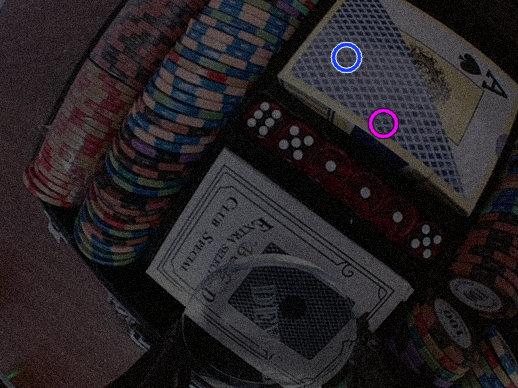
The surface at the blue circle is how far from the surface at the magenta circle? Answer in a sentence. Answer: That's roughly 28 millimetres.
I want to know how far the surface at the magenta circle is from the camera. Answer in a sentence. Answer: Its depth is about 89 millimetres.
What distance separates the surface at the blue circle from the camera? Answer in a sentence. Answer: The depth is 91 millimetres.
